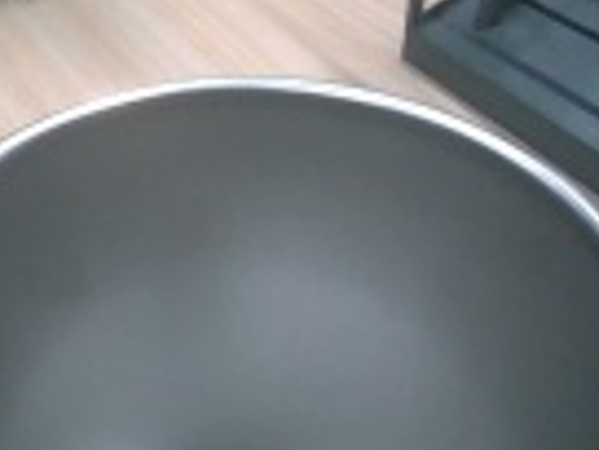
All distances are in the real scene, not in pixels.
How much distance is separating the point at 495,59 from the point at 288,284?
18.0 cm

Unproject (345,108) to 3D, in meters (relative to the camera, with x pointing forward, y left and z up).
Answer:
(0.132, -0.006, 0.016)

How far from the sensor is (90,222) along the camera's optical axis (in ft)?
0.44

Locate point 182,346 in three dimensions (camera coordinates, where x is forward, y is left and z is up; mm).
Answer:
(154, 19, -19)

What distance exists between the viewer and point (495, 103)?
1.000 ft

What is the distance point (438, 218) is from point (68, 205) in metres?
0.05

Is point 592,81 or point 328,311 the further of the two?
point 592,81

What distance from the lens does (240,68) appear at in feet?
1.10

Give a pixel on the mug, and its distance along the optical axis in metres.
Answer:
(266, 377), 0.159 metres

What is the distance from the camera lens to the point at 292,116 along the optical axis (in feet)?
0.44

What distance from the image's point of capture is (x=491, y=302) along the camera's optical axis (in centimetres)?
13.0

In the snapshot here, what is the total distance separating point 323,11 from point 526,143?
0.10 m

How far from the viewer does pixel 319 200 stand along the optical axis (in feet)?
0.47

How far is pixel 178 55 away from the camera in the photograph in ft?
1.12

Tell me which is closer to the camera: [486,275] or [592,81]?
[486,275]

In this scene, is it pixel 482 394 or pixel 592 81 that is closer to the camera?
pixel 482 394

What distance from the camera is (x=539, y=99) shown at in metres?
0.29

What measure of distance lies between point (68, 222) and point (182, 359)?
0.117ft
